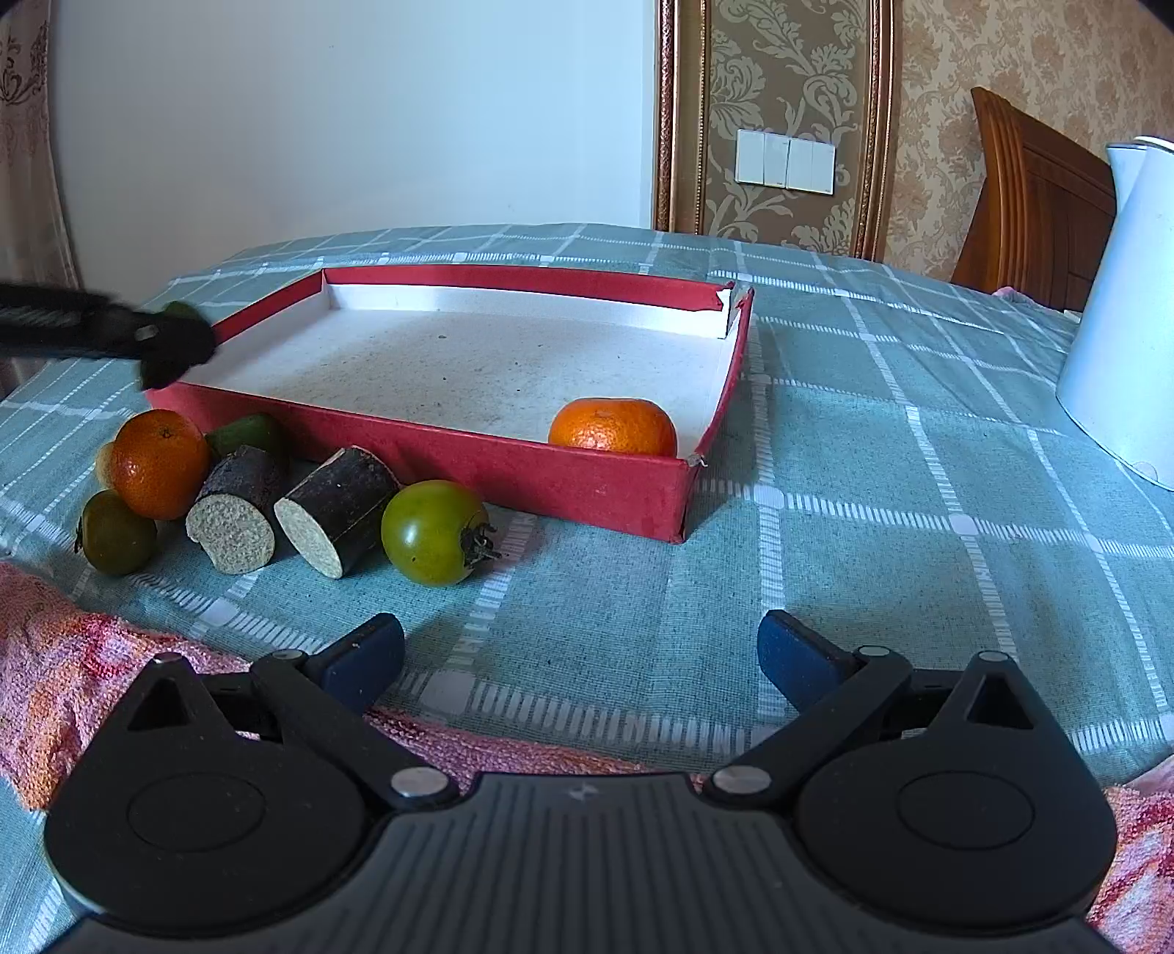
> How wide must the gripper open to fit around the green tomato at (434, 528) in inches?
1.3 inches wide.
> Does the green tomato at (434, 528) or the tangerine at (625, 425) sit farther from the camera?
The tangerine sits farther back.
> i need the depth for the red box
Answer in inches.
The depth is 11.6 inches.
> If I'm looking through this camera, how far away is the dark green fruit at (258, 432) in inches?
It's about 7.8 inches away.
